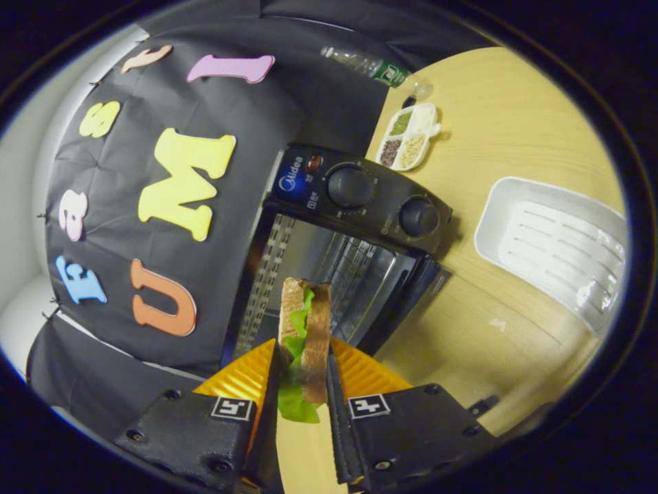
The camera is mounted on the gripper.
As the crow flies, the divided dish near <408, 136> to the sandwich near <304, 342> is 38.2 centimeters.
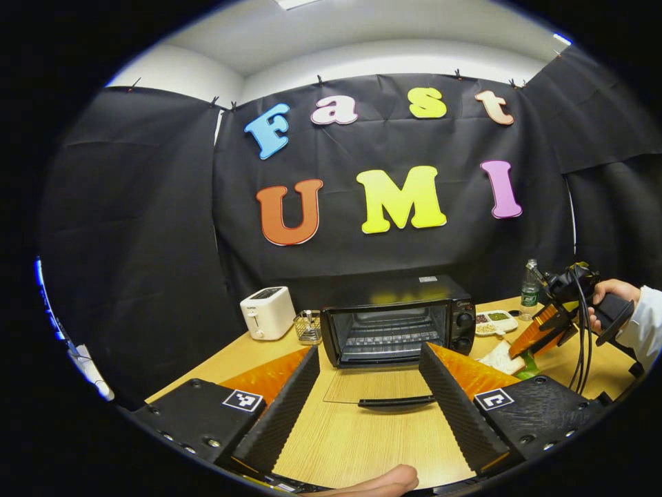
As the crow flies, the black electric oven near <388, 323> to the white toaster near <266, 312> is 36.2 centimeters.
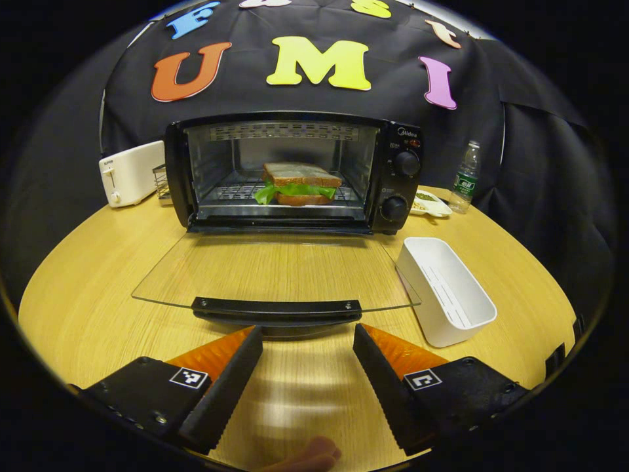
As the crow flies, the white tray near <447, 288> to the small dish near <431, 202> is 28.6 centimeters.
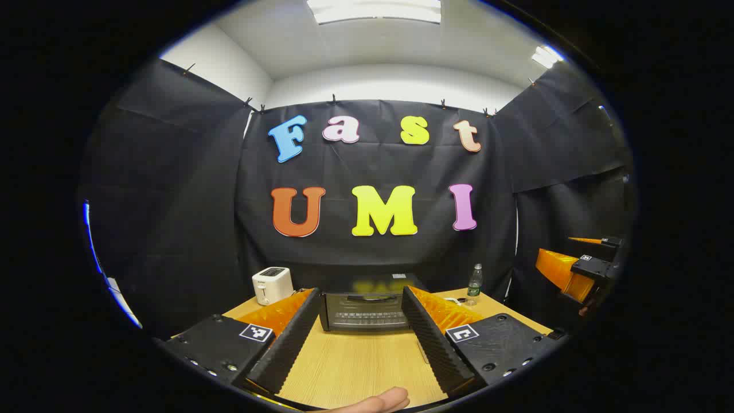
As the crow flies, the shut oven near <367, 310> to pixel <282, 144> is 104.0 centimeters.
